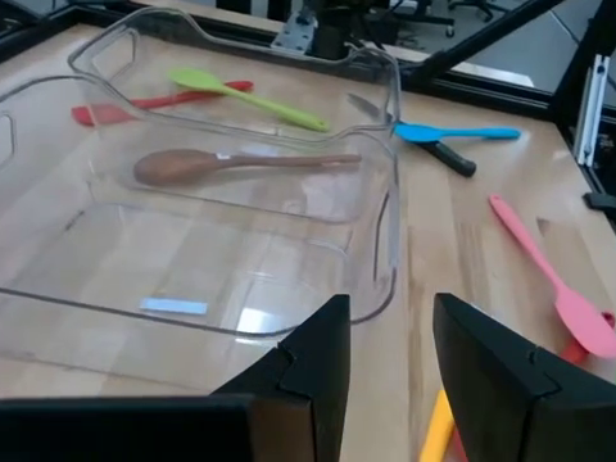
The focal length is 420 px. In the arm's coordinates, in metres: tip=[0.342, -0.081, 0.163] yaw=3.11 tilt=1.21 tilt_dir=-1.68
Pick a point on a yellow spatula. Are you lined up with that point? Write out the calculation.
Yellow spatula: at (436, 435)
Going straight down, the gripper lands: below the picture
Gap right in the picture ≈ 0.075 m
Gap up in the picture ≈ 0.040 m
Picture right, in the arm's axes = (cos(yaw), sin(yaw)) = (cos(3.11), sin(3.11)) = (-1.000, 0.032)
Picture up, in the arm's axes = (-sin(yaw), cos(yaw)) = (-0.032, -1.000)
Move = gap right · picture right + gap up · picture up = 0.075 · (-1.000, 0.032) + 0.040 · (-0.032, -1.000) = (-0.076, -0.038) m
Goal = tip + move = (0.342, -0.081) + (-0.076, -0.038) = (0.266, -0.119) m
Length of the move = √((-0.076)² + (-0.038)²) = 0.085 m
Lined up (within 0.02 m)? 0.085 ≥ 0.02, so no
